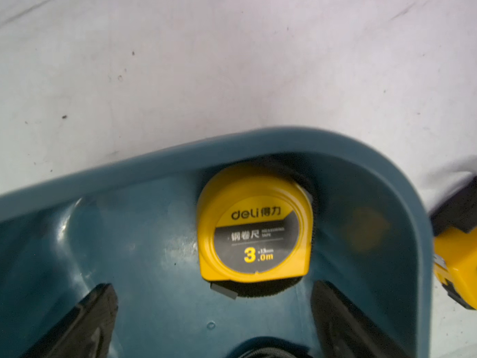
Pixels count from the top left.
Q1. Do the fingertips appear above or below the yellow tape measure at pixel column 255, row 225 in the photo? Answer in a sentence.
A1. In the photo, the fingertips are below the yellow tape measure at pixel column 255, row 225.

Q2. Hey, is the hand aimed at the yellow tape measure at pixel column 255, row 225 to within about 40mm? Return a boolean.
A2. True

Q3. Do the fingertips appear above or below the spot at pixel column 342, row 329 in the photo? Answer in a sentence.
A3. In the photo, the fingertips are above the spot at pixel column 342, row 329.

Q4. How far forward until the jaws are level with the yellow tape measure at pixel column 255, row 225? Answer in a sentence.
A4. The forward offset of the yellow tape measure at pixel column 255, row 225 from the gripper's fingertips along the tool axis is 1.4cm.

